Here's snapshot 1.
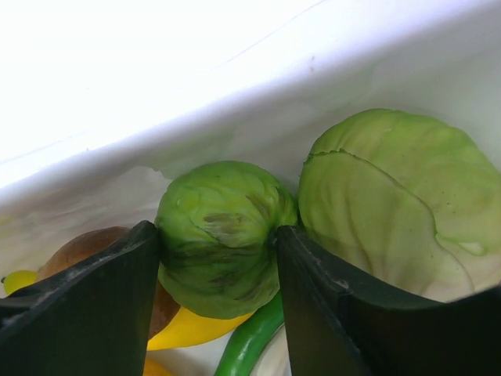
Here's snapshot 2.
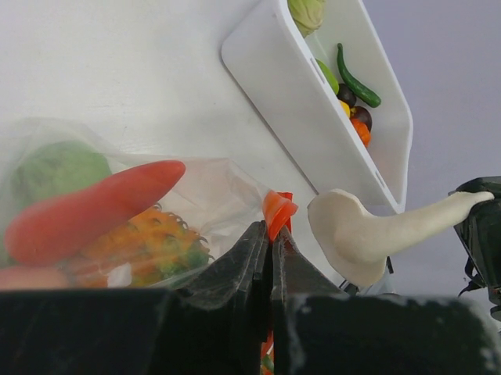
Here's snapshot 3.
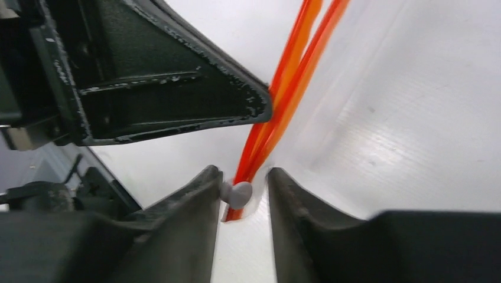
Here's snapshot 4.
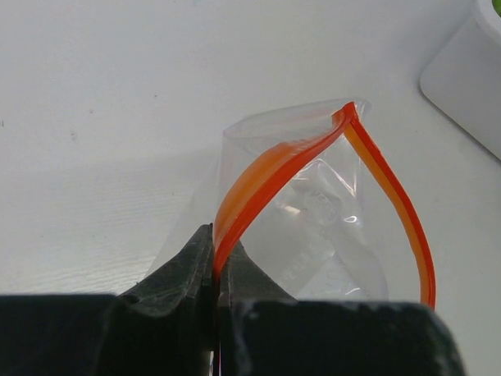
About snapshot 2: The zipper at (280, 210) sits 13.5 cm from the camera.
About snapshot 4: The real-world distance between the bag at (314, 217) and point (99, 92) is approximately 28.8 cm.
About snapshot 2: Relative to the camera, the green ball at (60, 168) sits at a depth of 32.4 cm.
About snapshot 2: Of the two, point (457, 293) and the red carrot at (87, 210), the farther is point (457, 293).
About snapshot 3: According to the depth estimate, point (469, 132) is 24.9 cm from the camera.
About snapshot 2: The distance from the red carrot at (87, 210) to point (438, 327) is 31.0 cm.
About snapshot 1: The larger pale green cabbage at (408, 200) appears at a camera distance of 12.6 cm.
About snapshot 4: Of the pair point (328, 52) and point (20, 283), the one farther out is point (328, 52).
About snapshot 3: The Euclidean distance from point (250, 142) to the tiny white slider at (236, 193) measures 2.7 cm.
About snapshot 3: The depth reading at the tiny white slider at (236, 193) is 12.9 cm.
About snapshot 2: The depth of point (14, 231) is 28.6 cm.
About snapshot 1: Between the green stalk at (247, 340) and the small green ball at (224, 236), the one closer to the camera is the small green ball.
